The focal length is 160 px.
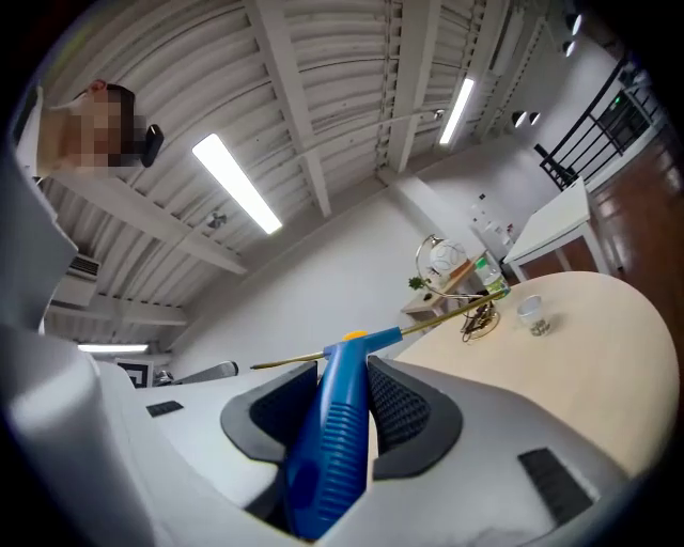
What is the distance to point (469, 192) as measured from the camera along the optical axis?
2905 millimetres

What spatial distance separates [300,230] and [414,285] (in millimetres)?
1980

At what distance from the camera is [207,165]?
78.3cm

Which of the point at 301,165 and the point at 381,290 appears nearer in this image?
the point at 301,165

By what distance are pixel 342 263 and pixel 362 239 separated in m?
0.538

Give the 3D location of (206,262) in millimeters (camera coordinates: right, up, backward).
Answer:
(-2106, 165, -2054)

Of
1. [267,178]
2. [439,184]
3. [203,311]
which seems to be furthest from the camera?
[439,184]

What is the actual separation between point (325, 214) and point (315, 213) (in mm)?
216

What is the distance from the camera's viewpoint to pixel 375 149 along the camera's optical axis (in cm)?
241.2

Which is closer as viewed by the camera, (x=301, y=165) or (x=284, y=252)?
(x=301, y=165)

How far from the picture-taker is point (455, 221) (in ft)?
8.090

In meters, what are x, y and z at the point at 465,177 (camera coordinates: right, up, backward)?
(2.961, 2.311, -3.030)

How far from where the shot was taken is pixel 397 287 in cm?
246.7

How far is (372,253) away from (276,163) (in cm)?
189.1

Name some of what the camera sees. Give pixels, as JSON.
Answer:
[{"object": "blue handle", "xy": [330, 439]}, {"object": "blade", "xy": [429, 323]}]

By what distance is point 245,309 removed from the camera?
2376 mm

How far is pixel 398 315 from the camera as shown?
2.362m

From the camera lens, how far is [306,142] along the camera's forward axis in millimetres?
1373
